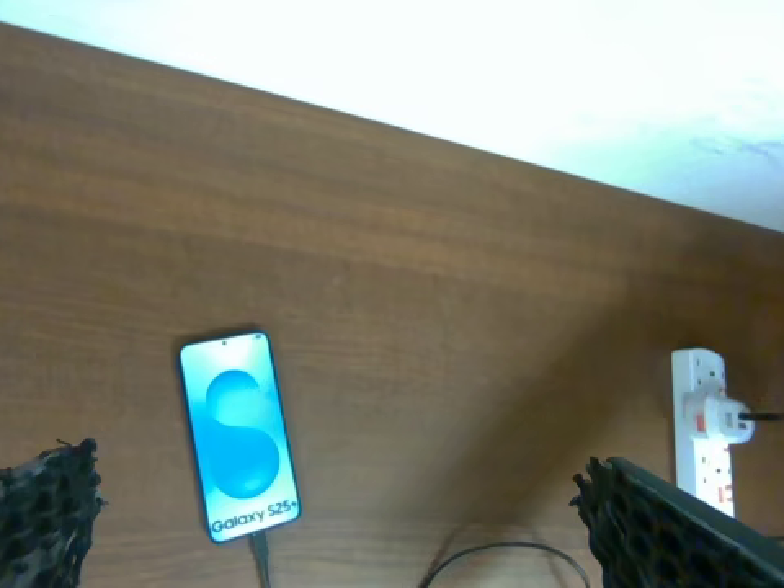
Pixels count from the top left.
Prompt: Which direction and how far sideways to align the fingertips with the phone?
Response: Estimate: 3.4 in left.

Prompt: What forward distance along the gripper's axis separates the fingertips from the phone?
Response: I'd say 9.8 in.

